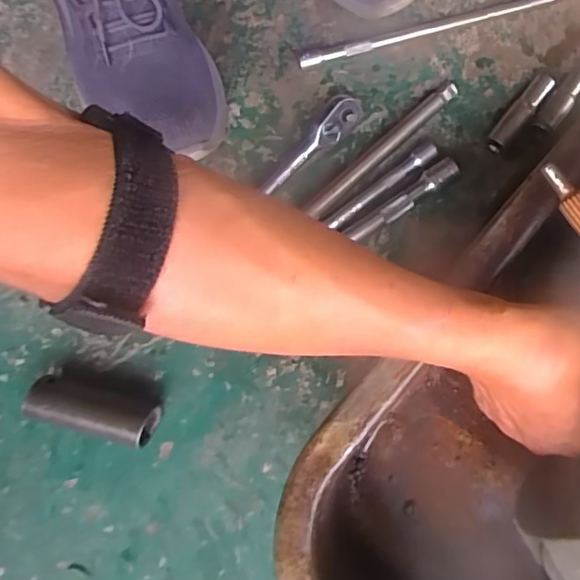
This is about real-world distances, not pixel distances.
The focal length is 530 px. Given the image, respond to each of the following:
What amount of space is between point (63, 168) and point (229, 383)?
0.835 feet

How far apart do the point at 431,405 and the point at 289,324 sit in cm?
20.8

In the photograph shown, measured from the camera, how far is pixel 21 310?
0.450m

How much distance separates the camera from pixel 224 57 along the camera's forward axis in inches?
17.91

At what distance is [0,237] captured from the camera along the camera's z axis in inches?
7.10

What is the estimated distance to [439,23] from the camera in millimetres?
429

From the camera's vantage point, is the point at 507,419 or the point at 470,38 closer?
the point at 507,419

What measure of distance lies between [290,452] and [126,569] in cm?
11.4

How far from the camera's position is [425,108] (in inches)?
16.33

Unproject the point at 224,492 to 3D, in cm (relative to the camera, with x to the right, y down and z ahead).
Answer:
(-3.5, 12.7, 41.1)

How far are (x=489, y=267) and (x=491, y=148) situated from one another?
146mm

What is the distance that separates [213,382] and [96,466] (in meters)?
0.089

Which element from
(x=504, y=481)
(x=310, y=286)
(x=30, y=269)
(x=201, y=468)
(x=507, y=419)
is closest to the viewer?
(x=30, y=269)

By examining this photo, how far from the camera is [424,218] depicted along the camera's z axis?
41.2cm

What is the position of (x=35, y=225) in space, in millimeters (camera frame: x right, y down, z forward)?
(-73, -22, 180)

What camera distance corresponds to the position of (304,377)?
0.415m

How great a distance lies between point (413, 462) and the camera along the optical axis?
391 mm

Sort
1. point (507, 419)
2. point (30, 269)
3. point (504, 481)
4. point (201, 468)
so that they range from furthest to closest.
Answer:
point (201, 468) → point (504, 481) → point (507, 419) → point (30, 269)

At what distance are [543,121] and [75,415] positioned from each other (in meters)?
0.387

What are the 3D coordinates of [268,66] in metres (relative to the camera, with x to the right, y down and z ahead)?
(-0.019, -0.193, 0.446)

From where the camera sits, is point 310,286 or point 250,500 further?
point 250,500

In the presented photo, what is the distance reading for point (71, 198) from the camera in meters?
0.183

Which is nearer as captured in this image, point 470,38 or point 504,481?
point 504,481
